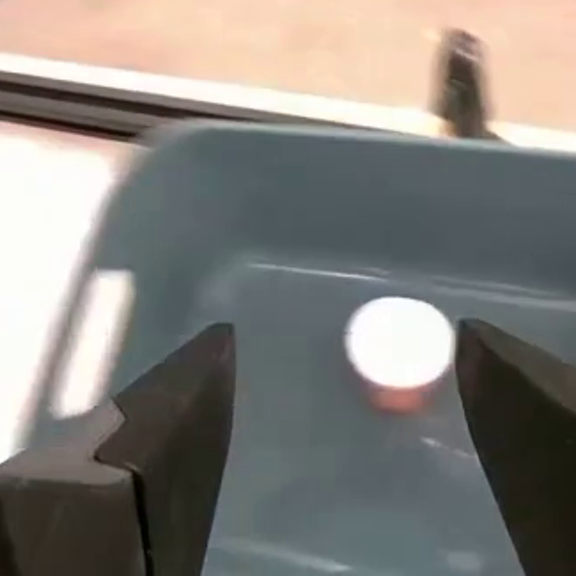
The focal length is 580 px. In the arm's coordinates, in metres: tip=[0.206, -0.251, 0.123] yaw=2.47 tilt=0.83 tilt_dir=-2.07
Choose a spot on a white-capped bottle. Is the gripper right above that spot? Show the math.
White-capped bottle: at (401, 346)
Spot straight below the gripper: (390, 442)
Error right in the image: about 0.008 m
Error up in the image: about 0.018 m
Image right, in the arm's axes = (cos(yaw), sin(yaw)) = (cos(2.47), sin(2.47)) = (-0.783, 0.622)
Image up, in the arm's axes = (-sin(yaw), cos(yaw)) = (-0.622, -0.783)
Move = error right * image right + error up * image up = 0.008 * (-0.783, 0.622) + 0.018 * (-0.622, -0.783) = (-0.017, -0.009) m
Goal = tip + move = (0.206, -0.251) + (-0.017, -0.009) = (0.189, -0.260) m
Length of the move = sqrt((-0.017)^2 + (-0.009)^2) = 0.019 m
Lined up (within 0.02 m)? 0.019 < 0.02, so yes
